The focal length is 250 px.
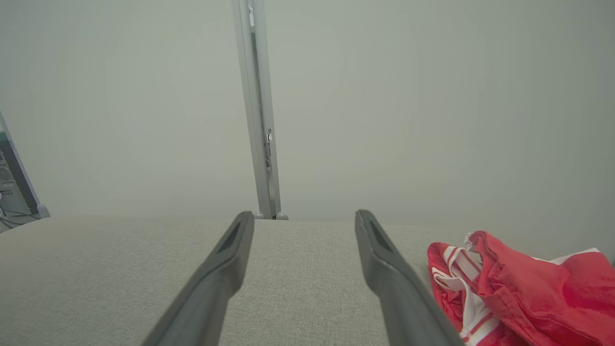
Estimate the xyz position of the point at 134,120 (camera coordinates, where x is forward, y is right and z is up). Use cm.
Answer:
(74.2, -53.1, 16.1)

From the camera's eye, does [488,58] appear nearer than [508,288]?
No

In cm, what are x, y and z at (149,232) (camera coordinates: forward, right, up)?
(45.5, -29.6, -11.1)

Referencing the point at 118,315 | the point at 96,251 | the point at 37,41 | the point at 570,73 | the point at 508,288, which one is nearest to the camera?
the point at 508,288

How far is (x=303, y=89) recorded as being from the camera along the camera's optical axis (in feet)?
2.112

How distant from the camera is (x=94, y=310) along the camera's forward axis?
267 mm

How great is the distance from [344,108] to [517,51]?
37.9 cm

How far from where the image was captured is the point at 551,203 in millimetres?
599

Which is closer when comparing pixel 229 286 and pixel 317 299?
pixel 229 286

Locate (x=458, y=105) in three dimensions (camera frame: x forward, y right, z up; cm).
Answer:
(58.2, 34.6, 15.5)

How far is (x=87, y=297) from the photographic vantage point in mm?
289

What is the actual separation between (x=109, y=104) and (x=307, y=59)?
2.050 ft

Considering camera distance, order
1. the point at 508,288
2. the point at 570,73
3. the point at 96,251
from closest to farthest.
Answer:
the point at 508,288
the point at 96,251
the point at 570,73

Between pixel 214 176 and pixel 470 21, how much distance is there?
749mm

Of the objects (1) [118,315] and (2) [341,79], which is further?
(2) [341,79]

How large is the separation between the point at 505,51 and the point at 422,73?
168mm

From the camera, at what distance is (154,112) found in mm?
721

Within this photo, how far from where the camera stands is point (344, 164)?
0.683 metres

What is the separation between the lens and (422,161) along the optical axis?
0.637 meters

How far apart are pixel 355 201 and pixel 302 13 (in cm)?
49.4

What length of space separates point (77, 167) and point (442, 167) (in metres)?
1.185

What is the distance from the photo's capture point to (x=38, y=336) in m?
0.237

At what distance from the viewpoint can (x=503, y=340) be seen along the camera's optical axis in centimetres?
19.6
